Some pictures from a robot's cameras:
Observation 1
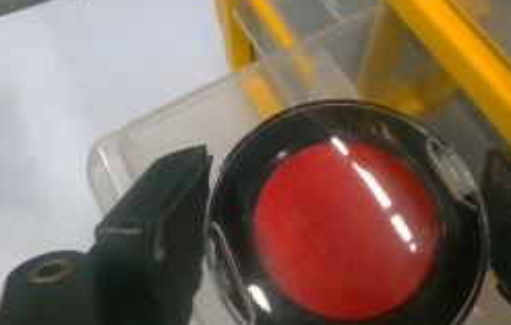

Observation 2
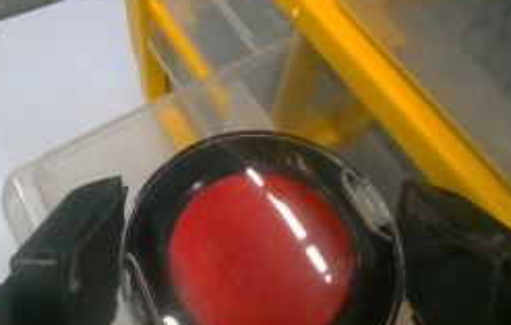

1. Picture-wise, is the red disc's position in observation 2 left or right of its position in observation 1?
left
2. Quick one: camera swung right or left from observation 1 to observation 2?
right
